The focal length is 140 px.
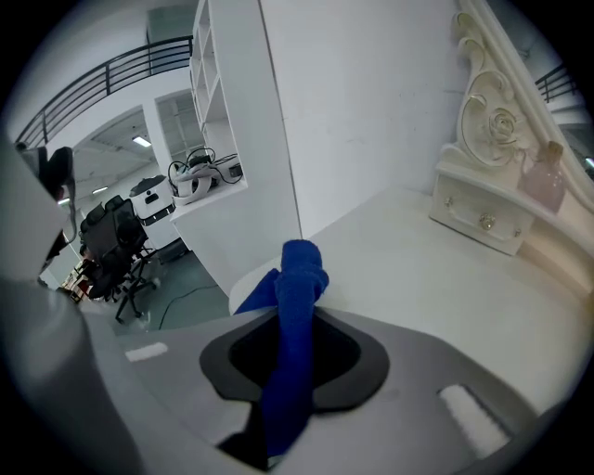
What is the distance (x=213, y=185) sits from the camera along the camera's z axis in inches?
32.20

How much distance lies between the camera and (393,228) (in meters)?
0.19

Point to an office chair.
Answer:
(121,250)

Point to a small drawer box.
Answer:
(482,213)

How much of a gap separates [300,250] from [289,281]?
26 millimetres

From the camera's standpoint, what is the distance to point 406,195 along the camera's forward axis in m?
0.28

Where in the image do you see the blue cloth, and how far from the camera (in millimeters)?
(299, 278), 90 millimeters

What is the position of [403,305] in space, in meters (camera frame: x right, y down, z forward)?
(0.096, 0.063, 0.103)

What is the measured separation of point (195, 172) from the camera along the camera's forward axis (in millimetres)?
585

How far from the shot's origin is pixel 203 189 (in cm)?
60.8

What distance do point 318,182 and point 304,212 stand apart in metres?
0.23

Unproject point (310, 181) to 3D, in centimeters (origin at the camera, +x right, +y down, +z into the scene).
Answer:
(5.8, -26.0, 62.2)

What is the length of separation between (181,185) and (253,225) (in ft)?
1.41

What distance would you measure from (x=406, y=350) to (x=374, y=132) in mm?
465

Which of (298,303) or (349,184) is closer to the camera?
(298,303)

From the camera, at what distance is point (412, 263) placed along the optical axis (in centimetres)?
13.5

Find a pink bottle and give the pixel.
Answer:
(543, 180)

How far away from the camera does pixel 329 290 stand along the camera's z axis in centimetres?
13.3

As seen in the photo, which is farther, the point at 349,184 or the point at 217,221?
the point at 217,221

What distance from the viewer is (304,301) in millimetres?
82

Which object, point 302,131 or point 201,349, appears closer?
point 201,349
